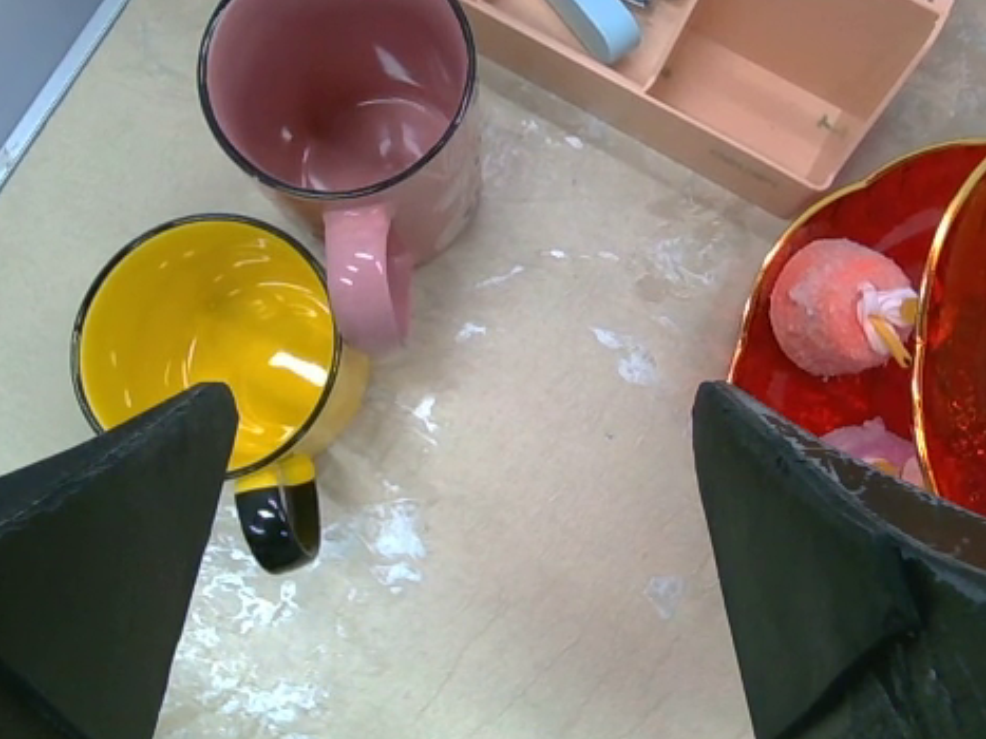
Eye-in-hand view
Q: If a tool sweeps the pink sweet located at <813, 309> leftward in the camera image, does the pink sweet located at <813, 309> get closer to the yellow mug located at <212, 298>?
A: yes
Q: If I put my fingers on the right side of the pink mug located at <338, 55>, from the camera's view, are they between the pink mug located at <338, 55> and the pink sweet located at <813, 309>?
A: yes
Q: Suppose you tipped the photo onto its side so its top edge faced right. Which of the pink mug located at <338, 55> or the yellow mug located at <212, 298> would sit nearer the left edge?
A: the yellow mug
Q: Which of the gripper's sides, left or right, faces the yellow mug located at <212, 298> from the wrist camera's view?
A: left
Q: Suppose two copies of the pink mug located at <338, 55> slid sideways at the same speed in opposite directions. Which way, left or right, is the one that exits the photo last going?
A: right
